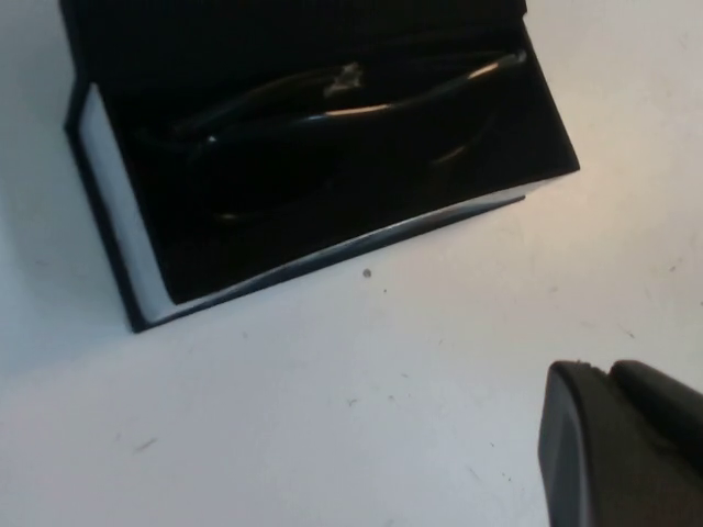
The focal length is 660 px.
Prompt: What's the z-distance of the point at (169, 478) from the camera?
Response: Looks like 0.213 metres.

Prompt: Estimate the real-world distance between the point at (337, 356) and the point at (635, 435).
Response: About 0.162 metres, straight-line.

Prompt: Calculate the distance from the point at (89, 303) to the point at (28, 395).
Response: It's about 0.033 metres.

